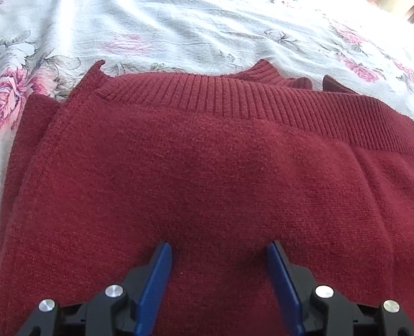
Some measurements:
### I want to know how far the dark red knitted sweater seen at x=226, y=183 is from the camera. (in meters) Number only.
0.136

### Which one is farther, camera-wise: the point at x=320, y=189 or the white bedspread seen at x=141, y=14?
white bedspread seen at x=141, y=14

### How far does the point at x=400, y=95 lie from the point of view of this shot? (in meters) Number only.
0.338

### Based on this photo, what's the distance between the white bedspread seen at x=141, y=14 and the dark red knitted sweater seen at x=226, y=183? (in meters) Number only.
0.352

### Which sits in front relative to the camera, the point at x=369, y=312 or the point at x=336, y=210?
point at x=369, y=312

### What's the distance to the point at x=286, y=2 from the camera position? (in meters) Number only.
0.509

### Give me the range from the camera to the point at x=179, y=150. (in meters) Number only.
0.145

